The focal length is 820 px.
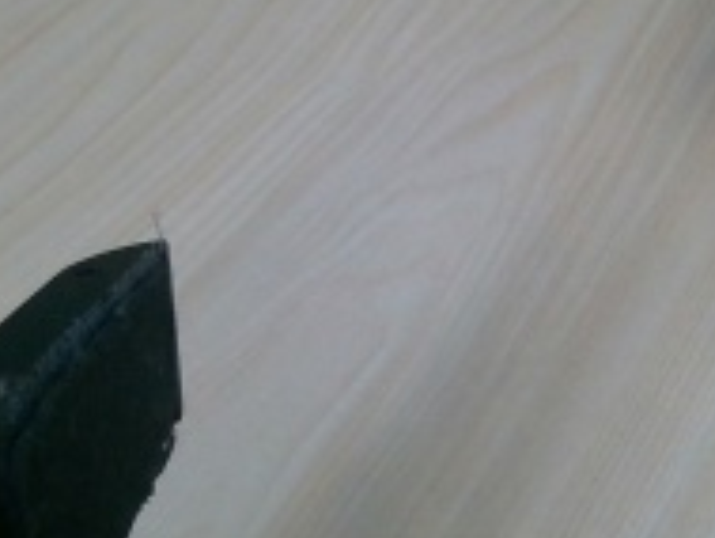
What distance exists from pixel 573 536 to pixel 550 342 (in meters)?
0.055

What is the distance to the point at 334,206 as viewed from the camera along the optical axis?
268 millimetres

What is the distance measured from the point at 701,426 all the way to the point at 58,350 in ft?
0.665

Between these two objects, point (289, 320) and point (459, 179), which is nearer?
point (289, 320)

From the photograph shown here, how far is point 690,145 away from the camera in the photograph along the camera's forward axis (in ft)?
0.901

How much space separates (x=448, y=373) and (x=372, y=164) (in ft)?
0.252

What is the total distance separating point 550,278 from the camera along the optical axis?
0.831ft

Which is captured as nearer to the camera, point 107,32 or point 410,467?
point 410,467

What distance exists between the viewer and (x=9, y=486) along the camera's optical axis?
0.067 meters

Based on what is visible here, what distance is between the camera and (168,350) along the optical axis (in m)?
0.094

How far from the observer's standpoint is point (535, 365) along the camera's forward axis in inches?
9.46

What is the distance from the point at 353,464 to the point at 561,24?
0.594 ft

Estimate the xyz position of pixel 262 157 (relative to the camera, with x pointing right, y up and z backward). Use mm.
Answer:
(-31, 38, -278)

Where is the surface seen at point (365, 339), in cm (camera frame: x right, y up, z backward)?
(0.3, -2.1, -24.7)

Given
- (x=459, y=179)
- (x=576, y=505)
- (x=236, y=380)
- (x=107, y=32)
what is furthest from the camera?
(x=107, y=32)

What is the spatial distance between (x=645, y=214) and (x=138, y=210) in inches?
6.48

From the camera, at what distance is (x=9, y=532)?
2.68 inches

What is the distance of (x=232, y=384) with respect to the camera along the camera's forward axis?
24.2cm

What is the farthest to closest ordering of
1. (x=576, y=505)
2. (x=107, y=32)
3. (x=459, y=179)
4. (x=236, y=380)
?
1. (x=107, y=32)
2. (x=459, y=179)
3. (x=236, y=380)
4. (x=576, y=505)

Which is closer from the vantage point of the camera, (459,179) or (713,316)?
(713,316)

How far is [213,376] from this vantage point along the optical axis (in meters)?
0.243

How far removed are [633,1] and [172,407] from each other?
0.901 ft

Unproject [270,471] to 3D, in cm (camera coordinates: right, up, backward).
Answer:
(-2.3, -5.5, -23.0)
